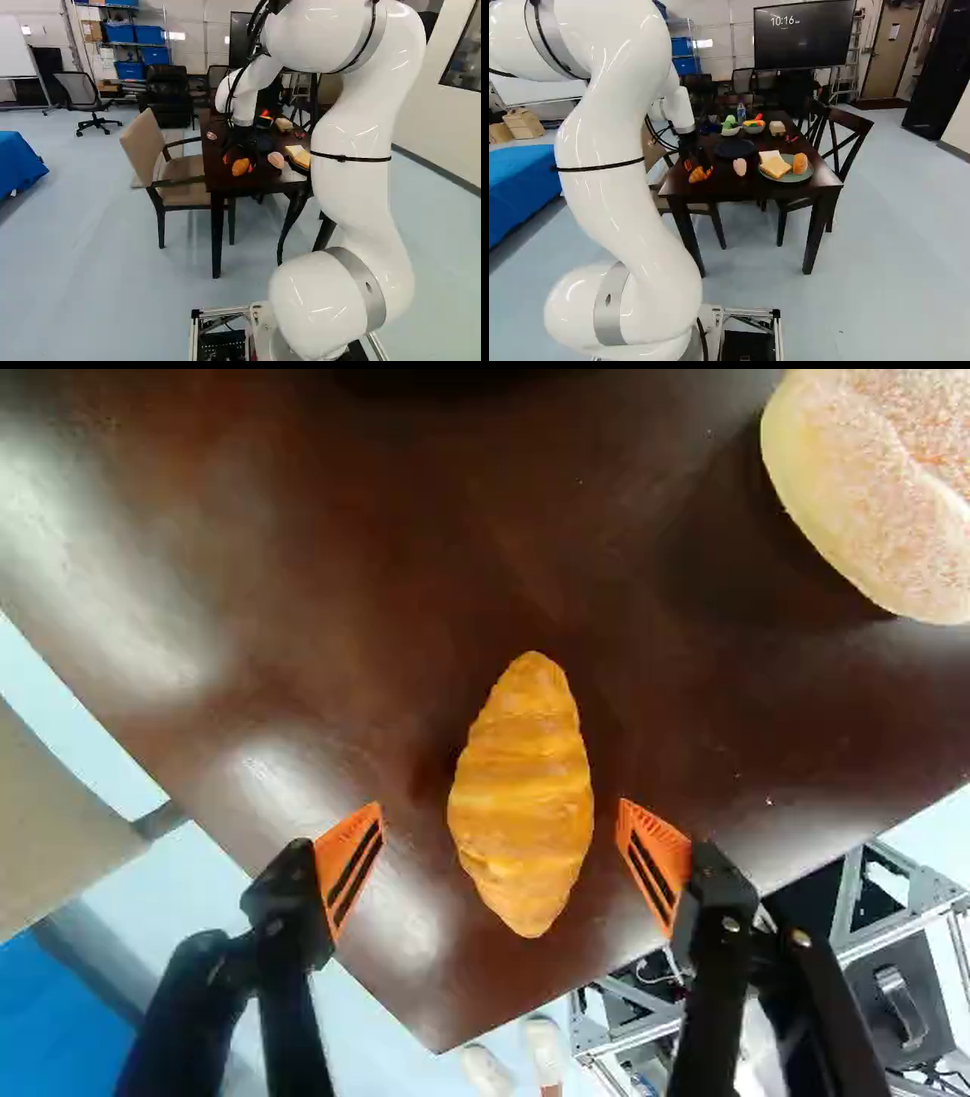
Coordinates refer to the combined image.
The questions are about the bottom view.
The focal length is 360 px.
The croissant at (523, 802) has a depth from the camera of 14.9 centimeters.
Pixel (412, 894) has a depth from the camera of 21.7 centimeters.
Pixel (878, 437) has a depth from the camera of 10.1 centimeters.
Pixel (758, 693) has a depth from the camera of 17.1 centimeters.
